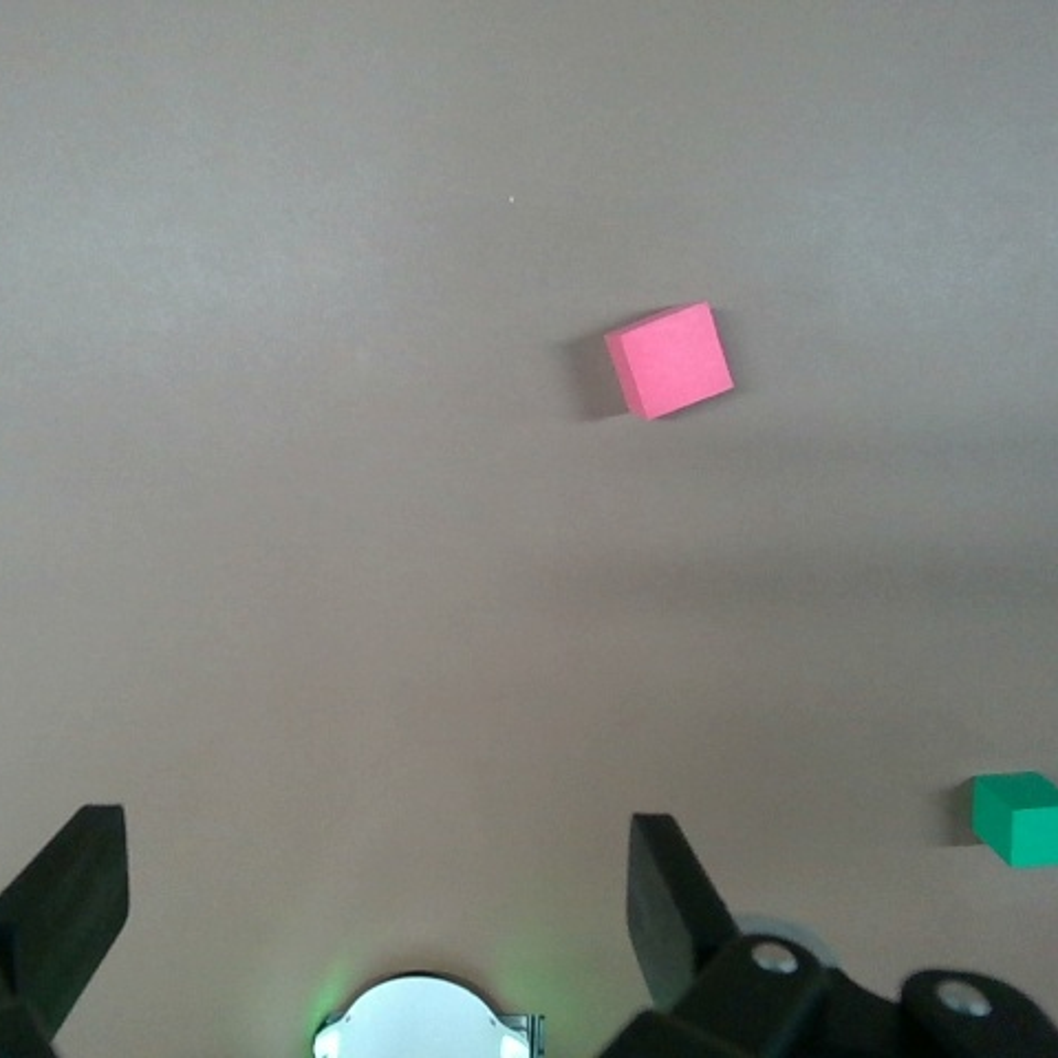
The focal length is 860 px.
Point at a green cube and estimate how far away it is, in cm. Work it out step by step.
Pixel: (1026, 816)
Endpoints: (1027, 772), (1027, 867)
Size in the image = 867 − 772 = 95 px
Real size ≈ 7.2 cm
Distance from the camera = focal length × real size / size in the image = 860 × 7.2 / 95 = 65.2 cm
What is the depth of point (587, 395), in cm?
62.0
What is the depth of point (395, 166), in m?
0.589
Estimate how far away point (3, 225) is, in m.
0.609
